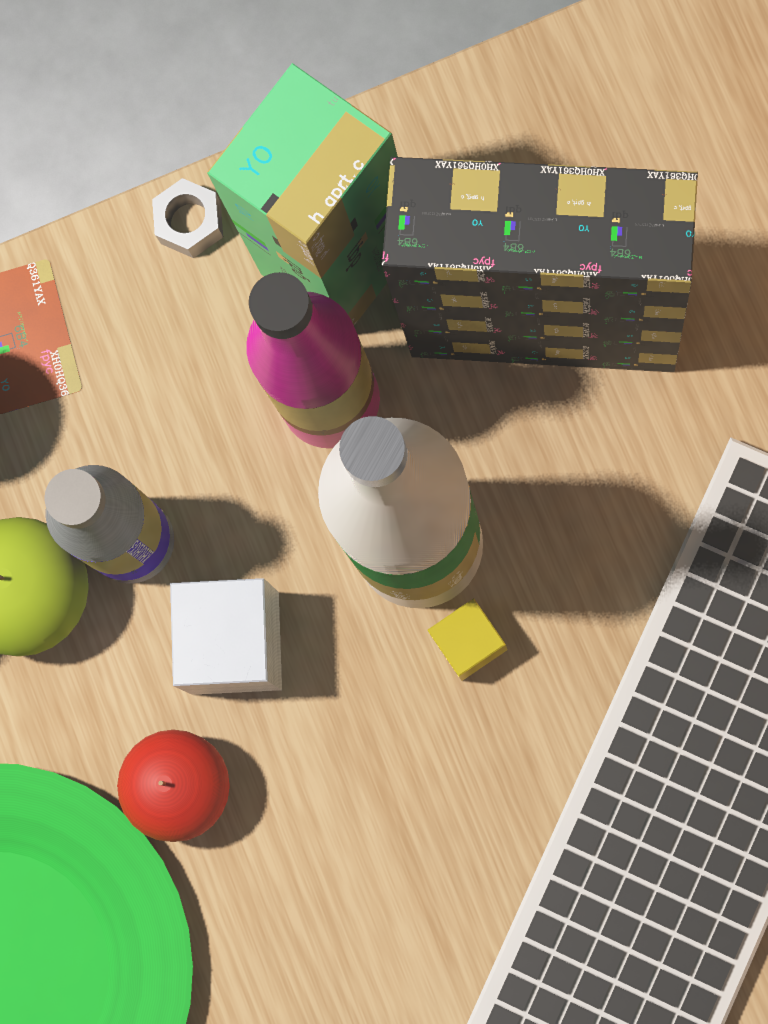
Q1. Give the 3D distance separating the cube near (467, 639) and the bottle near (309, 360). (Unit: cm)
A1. about 21 cm

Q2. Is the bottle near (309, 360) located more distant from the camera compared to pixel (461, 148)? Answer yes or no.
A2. no

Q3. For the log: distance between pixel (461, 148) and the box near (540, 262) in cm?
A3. about 25 cm

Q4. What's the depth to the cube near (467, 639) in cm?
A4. about 126 cm

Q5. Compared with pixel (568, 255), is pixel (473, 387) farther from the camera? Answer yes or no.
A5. yes

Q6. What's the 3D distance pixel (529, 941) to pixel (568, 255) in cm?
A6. about 40 cm

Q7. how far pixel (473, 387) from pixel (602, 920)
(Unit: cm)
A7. about 32 cm

